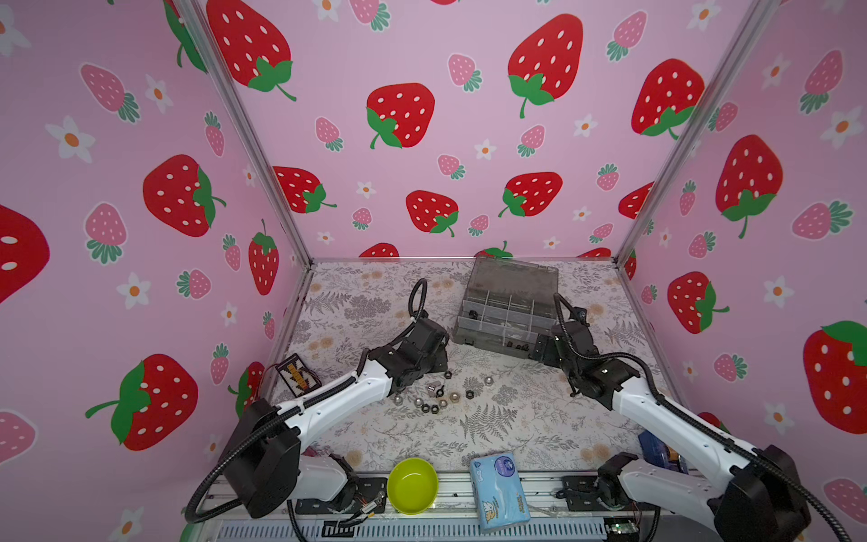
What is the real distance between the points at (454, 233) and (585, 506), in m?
0.871
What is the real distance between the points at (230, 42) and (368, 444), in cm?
100.0
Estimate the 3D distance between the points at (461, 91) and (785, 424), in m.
1.022
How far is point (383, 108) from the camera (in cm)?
86.5
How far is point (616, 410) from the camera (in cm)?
56.9
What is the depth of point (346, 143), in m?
0.942
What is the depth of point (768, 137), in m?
0.708
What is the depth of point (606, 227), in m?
1.167
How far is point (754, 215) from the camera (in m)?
0.722
